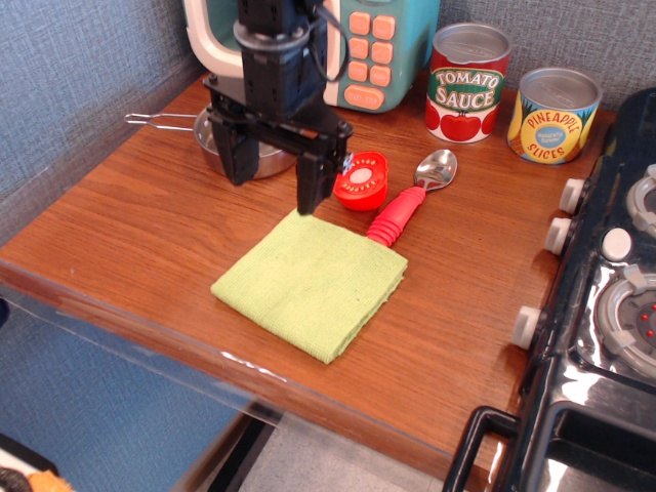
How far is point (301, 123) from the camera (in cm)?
34.6
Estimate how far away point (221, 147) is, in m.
0.388
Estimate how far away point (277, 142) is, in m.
0.373
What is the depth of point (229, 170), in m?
0.400
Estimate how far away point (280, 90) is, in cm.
33.7
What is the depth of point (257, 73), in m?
0.338
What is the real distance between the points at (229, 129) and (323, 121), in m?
0.064
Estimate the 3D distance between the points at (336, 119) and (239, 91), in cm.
6.4
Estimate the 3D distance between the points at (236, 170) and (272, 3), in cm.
12.2
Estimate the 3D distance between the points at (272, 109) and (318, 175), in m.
0.045
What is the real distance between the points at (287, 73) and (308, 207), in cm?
8.4
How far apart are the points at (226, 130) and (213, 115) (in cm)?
1.2
